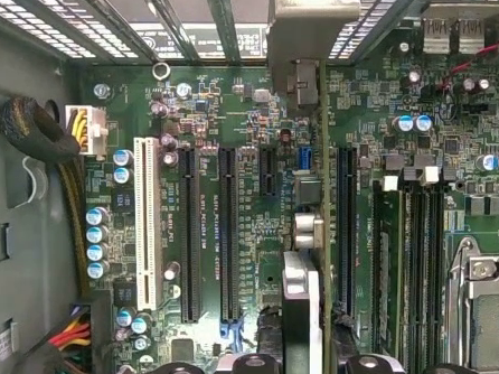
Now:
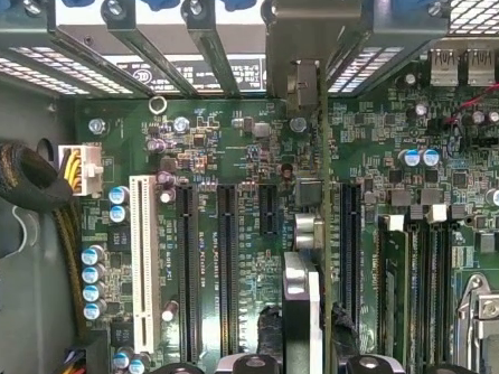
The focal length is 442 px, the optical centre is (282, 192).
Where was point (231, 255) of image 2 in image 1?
[231, 217]
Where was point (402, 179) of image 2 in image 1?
[396, 145]
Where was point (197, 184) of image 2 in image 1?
[199, 147]
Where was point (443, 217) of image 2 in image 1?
[435, 179]
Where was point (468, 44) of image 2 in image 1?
[459, 11]
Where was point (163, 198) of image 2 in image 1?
[166, 160]
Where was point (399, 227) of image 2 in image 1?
[394, 188]
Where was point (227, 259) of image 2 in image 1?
[228, 220]
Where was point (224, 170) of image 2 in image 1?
[225, 135]
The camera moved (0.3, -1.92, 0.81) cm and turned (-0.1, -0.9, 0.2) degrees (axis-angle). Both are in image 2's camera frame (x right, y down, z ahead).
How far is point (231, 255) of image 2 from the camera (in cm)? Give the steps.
In image 1: (231, 217)
Lens distortion: small
Corrected for the turn = (231, 217) rotated by (0.1, 0.9, -0.2) degrees = (238, 216)
Shift in y = 216 - 255 = -39 px
Pixels from centre = 216 - 192 = 24 px
Depth = (focal length * move down - pixels from centre * move ahead) / shift = (442 * (-1.92) - 24 * 0.81) / (-39) = (-848.64 - 19.44) / (-39) = -868.08 / (-39) = 22.3 cm
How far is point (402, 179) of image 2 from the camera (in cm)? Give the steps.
In image 1: (396, 145)
Lens distortion: small
Corrected for the turn = (396, 145) rotated by (0.1, 0.9, -0.2) degrees = (403, 144)
Shift in y = 144 - 179 = -35 px
Pixels from centre = 144 - 192 = -48 px
Depth = (focal length * move down - pixels from centre * move ahead) / shift = (442 * (-1.92) - (-48) * 0.81) / (-35) = (-848.64 - (-38.88)) / (-35) = -809.76 / (-35) = 23.1 cm
